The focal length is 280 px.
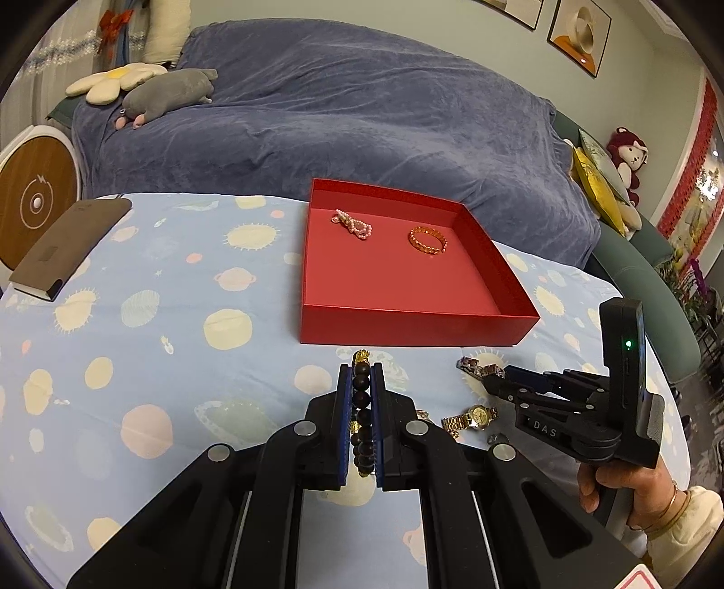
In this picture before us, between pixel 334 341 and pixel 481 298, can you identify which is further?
pixel 481 298

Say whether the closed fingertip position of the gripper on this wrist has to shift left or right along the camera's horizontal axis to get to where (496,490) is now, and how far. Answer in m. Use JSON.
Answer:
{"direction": "right", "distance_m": 0.032}

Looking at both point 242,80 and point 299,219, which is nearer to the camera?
point 299,219

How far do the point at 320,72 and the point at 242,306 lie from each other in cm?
112.7

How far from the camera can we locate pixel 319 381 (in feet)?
0.704

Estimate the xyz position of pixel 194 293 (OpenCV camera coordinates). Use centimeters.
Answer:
(-16.6, -1.1, 24.0)

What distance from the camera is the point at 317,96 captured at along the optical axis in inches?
34.91

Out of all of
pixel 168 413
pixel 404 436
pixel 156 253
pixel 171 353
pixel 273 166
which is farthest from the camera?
pixel 273 166

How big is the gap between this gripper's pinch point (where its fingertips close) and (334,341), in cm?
11.0

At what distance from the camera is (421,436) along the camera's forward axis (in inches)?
2.73

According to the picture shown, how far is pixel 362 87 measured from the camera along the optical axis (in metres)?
0.889

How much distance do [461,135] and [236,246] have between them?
1108mm

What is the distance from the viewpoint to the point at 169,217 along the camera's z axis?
0.310m

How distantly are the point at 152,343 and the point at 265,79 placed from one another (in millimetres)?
1231

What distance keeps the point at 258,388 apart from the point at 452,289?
0.247 metres

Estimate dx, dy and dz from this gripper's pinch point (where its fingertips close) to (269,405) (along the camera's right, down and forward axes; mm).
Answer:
(-70, 40, 60)

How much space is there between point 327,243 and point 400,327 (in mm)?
162

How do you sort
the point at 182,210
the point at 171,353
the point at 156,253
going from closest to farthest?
the point at 171,353, the point at 156,253, the point at 182,210

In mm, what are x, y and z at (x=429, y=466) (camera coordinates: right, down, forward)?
(16, 39, 58)

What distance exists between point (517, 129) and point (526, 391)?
1.430 meters

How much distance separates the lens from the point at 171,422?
0.157 metres

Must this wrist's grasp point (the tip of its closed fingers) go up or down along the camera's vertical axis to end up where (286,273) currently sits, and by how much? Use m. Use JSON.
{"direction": "up", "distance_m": 0.068}

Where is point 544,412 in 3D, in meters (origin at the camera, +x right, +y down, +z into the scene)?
(0.130, 0.077, 0.161)

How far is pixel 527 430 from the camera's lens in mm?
160

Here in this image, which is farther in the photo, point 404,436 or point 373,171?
point 373,171

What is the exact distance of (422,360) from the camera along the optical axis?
25.2 cm

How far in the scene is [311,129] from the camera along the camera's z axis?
0.717 meters
